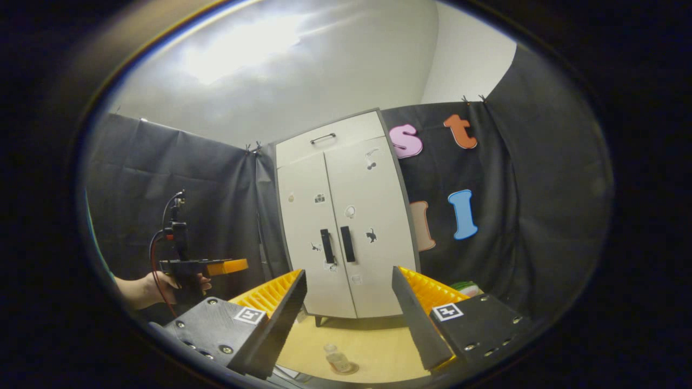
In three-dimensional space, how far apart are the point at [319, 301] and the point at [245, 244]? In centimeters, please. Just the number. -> 74.0
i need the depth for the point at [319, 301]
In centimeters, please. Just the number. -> 61.4
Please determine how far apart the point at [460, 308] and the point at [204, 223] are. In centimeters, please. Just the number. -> 130.0
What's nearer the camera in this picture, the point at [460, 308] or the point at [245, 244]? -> point at [460, 308]
